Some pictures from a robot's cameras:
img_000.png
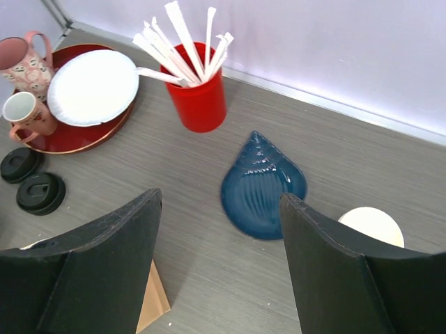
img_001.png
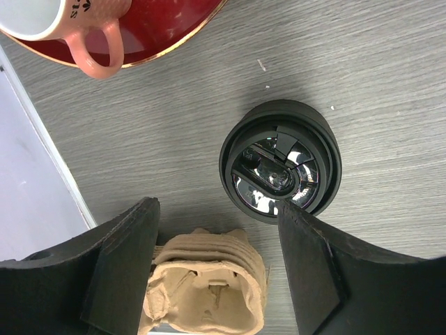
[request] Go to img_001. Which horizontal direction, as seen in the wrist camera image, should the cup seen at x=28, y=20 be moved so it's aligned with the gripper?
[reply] right
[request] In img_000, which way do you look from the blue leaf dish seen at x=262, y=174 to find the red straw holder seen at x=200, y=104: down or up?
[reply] up
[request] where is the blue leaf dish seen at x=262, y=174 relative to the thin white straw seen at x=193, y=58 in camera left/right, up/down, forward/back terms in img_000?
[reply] 5.1 inches right, 8.4 inches down, 1.3 inches forward
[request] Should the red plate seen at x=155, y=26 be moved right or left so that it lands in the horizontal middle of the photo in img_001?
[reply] right
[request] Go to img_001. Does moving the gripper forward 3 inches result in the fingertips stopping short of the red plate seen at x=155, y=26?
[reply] yes
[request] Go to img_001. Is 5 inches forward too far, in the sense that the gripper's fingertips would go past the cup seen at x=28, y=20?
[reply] yes
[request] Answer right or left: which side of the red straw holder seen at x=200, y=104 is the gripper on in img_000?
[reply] right
